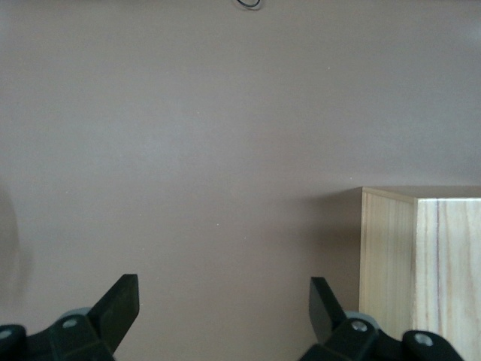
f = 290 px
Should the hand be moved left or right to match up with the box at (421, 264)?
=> From what I can see, right.
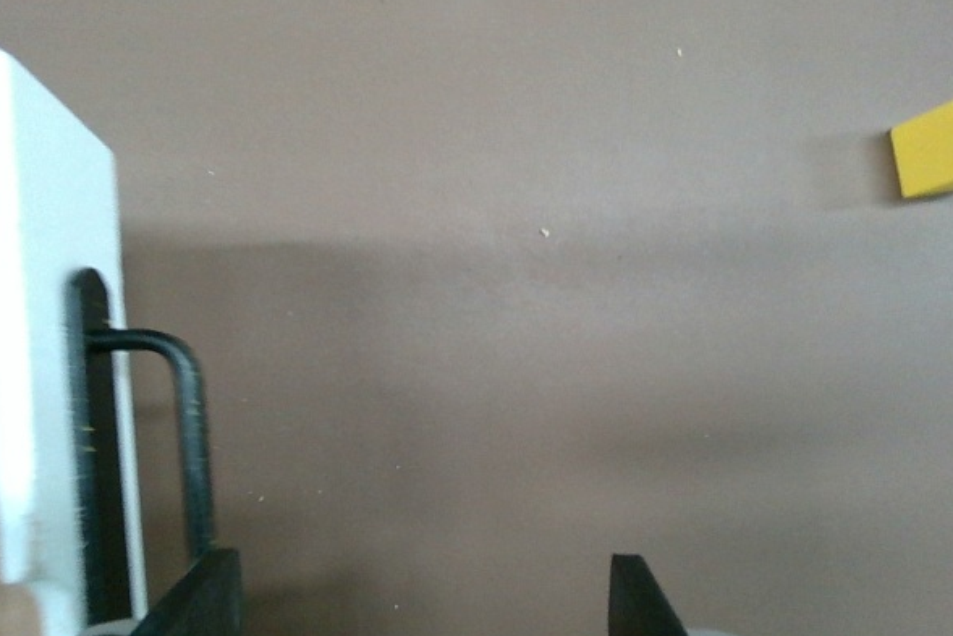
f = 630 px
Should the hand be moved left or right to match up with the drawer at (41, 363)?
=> From what I can see, left.
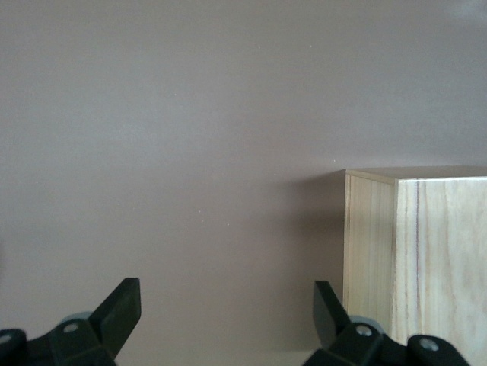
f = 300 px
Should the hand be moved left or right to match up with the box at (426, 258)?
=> From what I can see, right.
